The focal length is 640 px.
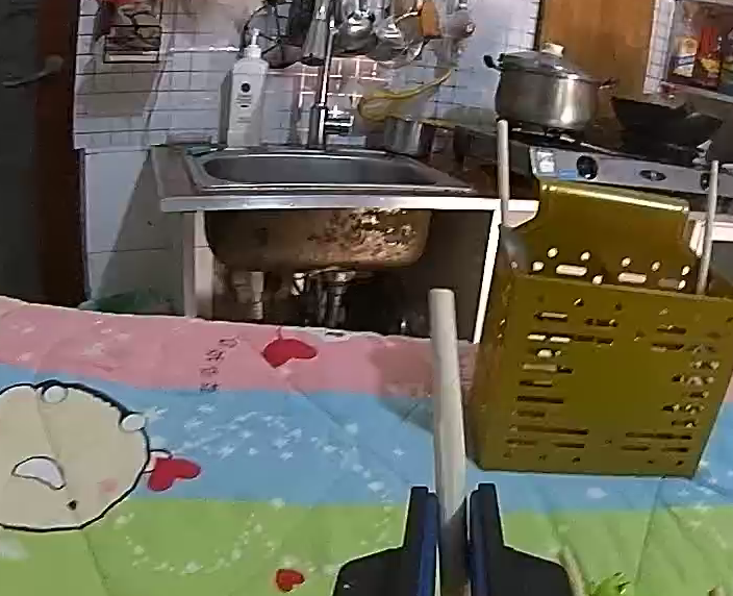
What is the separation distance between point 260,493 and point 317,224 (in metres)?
0.862

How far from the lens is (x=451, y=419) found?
0.443 ft

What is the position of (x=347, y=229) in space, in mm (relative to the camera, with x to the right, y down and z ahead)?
(-36, -126, 1186)

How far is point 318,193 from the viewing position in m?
1.066

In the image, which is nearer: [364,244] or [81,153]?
[364,244]

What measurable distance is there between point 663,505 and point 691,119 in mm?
1413

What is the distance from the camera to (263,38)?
4.731ft

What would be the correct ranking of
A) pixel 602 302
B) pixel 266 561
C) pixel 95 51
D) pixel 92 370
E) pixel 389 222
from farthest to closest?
1. pixel 95 51
2. pixel 389 222
3. pixel 92 370
4. pixel 602 302
5. pixel 266 561

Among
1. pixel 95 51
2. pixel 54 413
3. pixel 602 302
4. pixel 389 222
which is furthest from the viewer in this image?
pixel 95 51

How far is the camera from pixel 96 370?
437 mm

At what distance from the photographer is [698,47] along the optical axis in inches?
72.11

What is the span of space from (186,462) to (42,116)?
1338 millimetres

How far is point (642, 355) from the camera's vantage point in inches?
13.65

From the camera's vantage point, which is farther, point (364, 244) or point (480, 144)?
point (480, 144)

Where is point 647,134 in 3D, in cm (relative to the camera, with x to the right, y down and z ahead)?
(72.4, -44.3, 154.5)

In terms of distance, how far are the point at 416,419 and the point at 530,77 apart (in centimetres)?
116.8

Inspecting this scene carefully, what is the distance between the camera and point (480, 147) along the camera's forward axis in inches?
57.86

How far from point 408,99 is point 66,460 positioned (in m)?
1.436

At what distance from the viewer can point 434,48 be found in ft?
5.210

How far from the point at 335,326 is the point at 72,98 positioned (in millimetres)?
865

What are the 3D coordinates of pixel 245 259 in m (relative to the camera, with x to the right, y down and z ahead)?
(-0.227, -0.072, 1.190)

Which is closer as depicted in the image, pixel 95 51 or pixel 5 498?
pixel 5 498

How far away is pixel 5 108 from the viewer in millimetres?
1337
